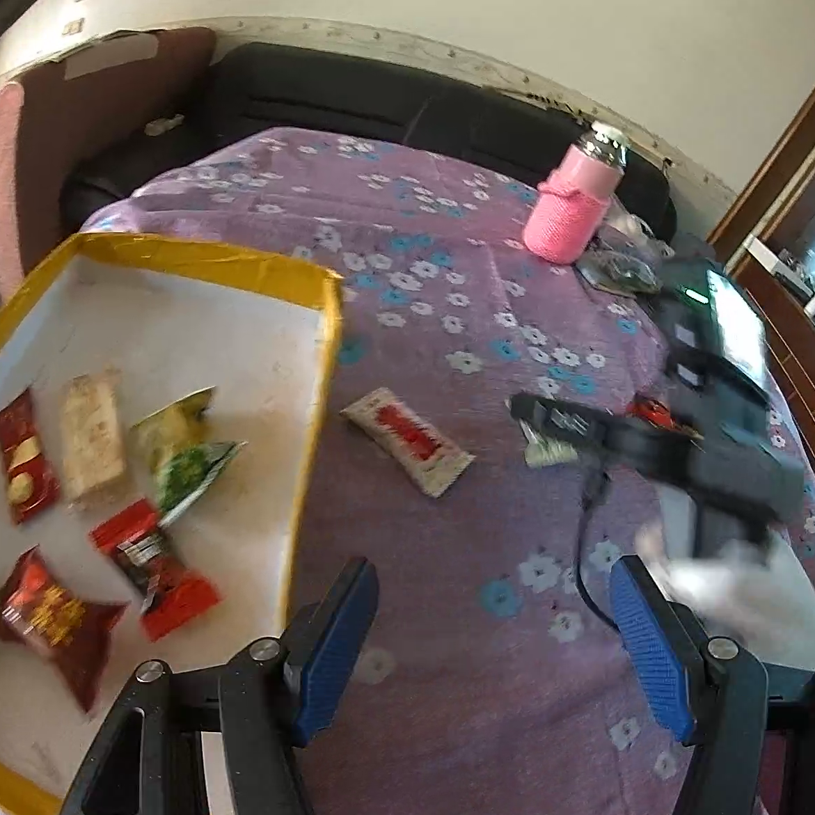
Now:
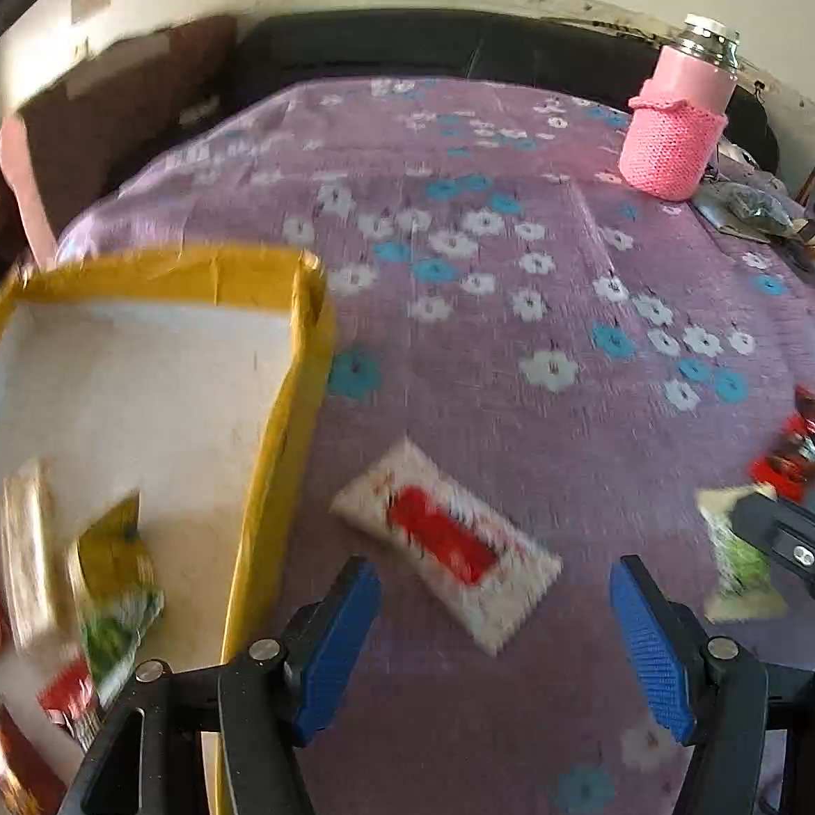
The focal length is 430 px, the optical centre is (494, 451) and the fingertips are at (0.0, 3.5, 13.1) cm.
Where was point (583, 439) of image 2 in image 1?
[484, 399]
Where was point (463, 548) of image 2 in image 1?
[419, 438]
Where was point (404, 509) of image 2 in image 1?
[387, 414]
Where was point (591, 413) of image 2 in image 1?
[488, 386]
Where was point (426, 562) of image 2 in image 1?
[398, 442]
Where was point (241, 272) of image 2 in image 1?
[286, 274]
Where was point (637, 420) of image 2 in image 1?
[516, 393]
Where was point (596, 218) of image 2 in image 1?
[500, 273]
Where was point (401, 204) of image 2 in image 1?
[372, 250]
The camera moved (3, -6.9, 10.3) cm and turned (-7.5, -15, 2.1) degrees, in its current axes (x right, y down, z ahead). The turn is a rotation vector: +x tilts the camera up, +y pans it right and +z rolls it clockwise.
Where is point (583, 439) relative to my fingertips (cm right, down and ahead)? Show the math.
Match in image 1: (484, 399)
Lens distortion: small
Without the rotation = (484, 399) rotated by (7.5, 15, -2.1) degrees = (597, 336)
Shift in y = 336 - 439 = -103 px
Pixels from centre = 336 - 451 = -115 px
Depth = (focal length × move down - pixels from centre × move ahead) / shift = (430 × (-6.9) - (-115) × 10.3) / (-103) = (-2967 - (-1184.5)) / (-103) = -1782.5 / (-103) = 17.3 cm
Right of the camera = (x - centre x) × depth / focal length = (583 - 494) × 17.3 / 430 = 3.6 cm
Down from the camera = (y - centre y) × depth / focal length = (439 - 451) × 17.3 / 430 = -0.5 cm
Offset = (right, down, depth) - fingertips = (3.6, -0.5, 17.3) - (0.0, 3.5, 13.1) = (3.6, -4.0, 4.2) cm
Is that point where the fingertips would close? no
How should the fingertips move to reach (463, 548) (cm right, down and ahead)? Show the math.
Match in image 1: (419, 438)
Lens distortion: small
Without the rotation = (419, 438) rotated by (7.5, 15, -2.1) degrees = (531, 382)
Shift in y = 382 - 548 = -166 px
Pixels from centre = 382 - 451 = -69 px
Depth = (focal length × move down - pixels from centre × move ahead) / shift = (430 × (-6.9) - (-69) × 10.3) / (-166) = (-2967 - (-710.7)) / (-166) = -2256.3 / (-166) = 13.6 cm
Right of the camera = (x - centre x) × depth / focal length = (463 - 494) × 13.6 / 430 = -1.0 cm
Down from the camera = (y - centre y) × depth / focal length = (548 - 451) × 13.6 / 430 = 3.1 cm
Offset = (right, down, depth) - fingertips = (-1.0, 3.1, 13.6) - (0.0, 3.5, 13.1) = (-1.0, -0.4, 0.5) cm
Is that point where the fingertips would close? maybe
